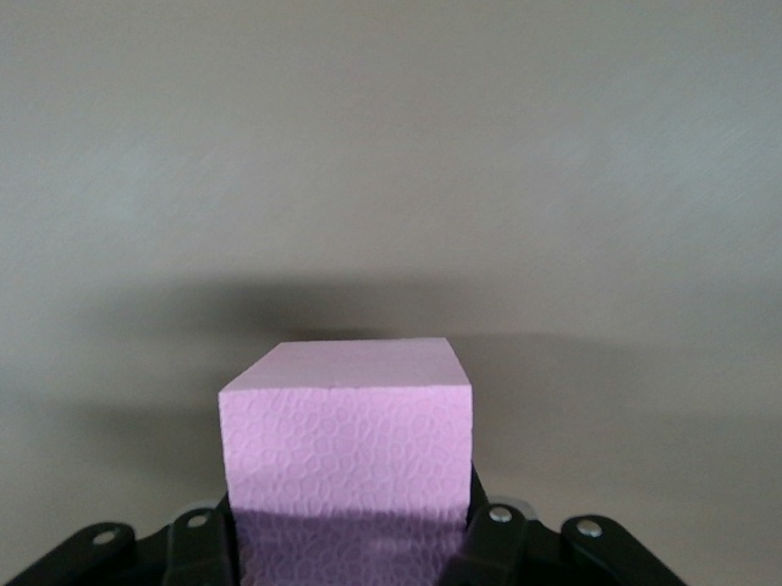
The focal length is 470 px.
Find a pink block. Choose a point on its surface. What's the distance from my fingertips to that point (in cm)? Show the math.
Where the fingertips would meet: pixel (362, 467), depth ~ 16.4 cm
Pink block: pixel (348, 434), depth ~ 10.9 cm
Forward = object depth - fingertip depth = 10.9 - 16.4 = -5.5 cm
Right of the fingertips ~ 0.0 cm
Down from the fingertips ~ -2.8 cm
Straight-line distance = sqrt(forward**2 + right**2 + down**2) = sqrt((-5.5)**2 + 0.0**2 + (-2.8)**2) = 6.2 cm
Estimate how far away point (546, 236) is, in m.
0.230
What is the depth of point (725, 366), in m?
0.222
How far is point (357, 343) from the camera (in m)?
0.172
